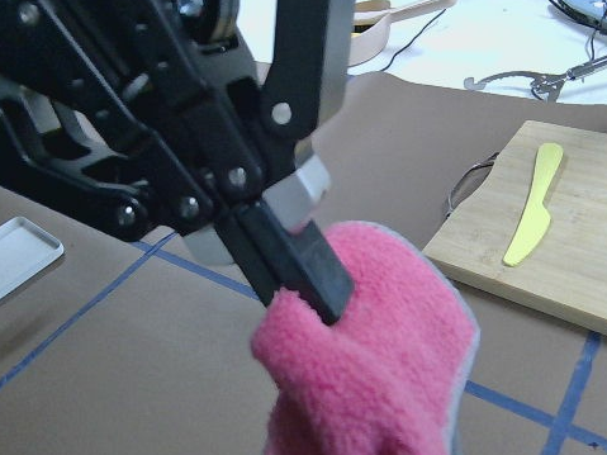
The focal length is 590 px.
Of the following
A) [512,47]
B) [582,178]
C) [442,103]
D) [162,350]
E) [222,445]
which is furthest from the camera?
[512,47]

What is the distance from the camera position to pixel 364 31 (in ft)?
3.57

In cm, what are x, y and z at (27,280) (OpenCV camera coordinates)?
(-28.6, 5.5, 59.8)

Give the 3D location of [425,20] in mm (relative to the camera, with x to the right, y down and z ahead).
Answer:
(241, -410, 1164)

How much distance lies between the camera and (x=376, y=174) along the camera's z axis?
2.094 ft

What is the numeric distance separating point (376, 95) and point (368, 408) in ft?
2.17

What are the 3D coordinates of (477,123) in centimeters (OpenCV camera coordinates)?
(20.0, -12.0, 68.1)

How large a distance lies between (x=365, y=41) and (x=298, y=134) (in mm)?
971

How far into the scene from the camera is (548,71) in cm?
93.6

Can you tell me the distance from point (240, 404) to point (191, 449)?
0.153 ft

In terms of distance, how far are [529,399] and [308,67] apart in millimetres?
341

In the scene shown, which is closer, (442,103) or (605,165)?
(605,165)

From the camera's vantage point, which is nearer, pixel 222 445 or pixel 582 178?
pixel 222 445

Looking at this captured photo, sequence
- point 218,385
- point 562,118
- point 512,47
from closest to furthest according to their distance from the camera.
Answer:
1. point 218,385
2. point 562,118
3. point 512,47

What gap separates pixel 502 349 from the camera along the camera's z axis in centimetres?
44.1

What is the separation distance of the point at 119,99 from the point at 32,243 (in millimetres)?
548

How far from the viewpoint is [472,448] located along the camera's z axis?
1.270ft

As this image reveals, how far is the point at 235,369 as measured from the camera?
0.47 m

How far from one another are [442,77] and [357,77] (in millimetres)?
224

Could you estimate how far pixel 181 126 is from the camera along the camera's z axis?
16.1cm

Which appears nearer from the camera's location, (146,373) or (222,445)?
(222,445)

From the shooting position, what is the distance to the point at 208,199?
167 mm

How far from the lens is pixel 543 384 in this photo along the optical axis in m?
0.41
